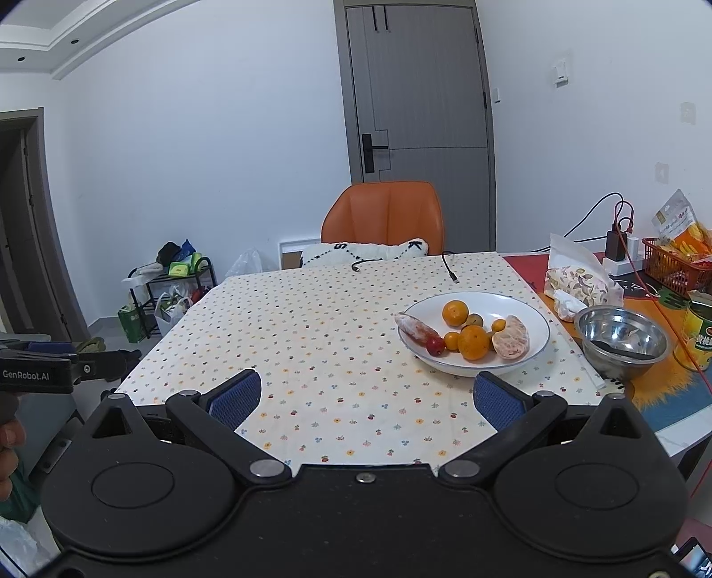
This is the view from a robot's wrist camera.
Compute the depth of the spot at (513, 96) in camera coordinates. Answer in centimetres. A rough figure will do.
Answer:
137 centimetres
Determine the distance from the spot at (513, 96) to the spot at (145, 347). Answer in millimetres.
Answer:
2764 millimetres
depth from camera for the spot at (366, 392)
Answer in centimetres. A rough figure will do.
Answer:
38 centimetres
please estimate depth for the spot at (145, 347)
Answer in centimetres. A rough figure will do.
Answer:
195 centimetres
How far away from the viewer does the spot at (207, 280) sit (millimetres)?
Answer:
2063 millimetres
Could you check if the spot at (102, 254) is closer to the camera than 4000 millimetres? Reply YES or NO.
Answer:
YES
